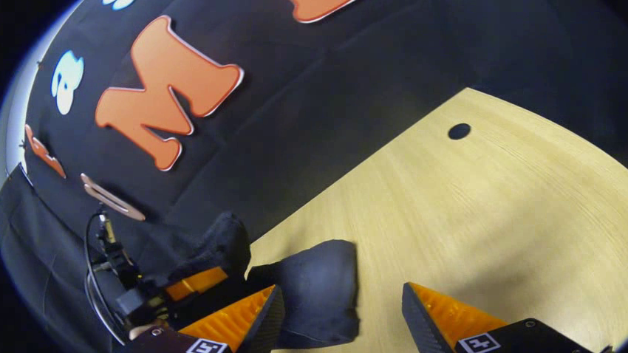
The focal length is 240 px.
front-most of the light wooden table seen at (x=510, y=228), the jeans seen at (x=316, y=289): light wooden table
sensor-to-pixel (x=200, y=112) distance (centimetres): 46.2
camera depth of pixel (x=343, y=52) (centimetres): 41.2
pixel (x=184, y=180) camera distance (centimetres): 57.0
